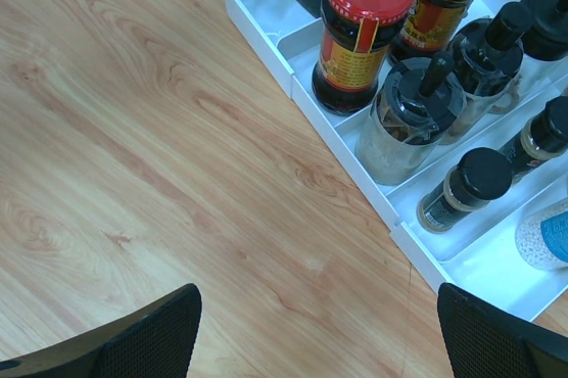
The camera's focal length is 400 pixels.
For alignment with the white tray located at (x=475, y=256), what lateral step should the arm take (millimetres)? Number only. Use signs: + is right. +150
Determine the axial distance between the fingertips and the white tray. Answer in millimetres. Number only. 158
